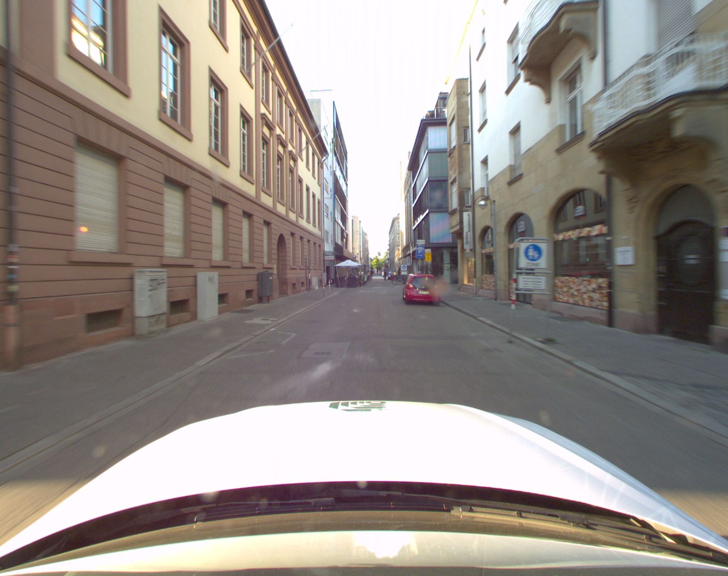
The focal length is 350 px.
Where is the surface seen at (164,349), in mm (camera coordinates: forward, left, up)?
(6976, 4027, -1218)

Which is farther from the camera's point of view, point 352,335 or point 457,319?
point 457,319

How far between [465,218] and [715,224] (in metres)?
14.9

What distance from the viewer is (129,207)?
302 inches

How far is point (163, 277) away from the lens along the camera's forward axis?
8396 mm

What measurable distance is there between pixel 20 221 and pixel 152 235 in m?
3.29

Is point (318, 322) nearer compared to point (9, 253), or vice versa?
point (9, 253)

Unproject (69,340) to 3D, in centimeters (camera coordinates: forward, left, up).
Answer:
(616, 530, -92)

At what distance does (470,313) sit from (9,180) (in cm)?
1243

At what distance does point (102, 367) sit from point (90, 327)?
69.5 inches

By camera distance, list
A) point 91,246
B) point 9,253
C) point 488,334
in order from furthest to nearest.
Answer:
point 488,334
point 91,246
point 9,253

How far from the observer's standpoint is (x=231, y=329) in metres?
9.57

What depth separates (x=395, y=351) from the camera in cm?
705

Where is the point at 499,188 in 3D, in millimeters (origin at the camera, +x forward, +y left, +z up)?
(16229, -6252, 4568)

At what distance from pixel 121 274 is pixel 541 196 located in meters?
12.7

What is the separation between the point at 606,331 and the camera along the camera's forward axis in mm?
8263

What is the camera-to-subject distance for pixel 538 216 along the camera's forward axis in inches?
489

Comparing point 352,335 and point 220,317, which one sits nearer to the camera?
point 352,335

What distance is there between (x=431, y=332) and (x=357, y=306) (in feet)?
24.2

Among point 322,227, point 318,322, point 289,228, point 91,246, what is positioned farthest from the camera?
point 322,227

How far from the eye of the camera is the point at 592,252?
10.7 metres

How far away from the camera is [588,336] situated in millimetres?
8007

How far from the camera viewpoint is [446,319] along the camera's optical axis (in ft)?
38.2
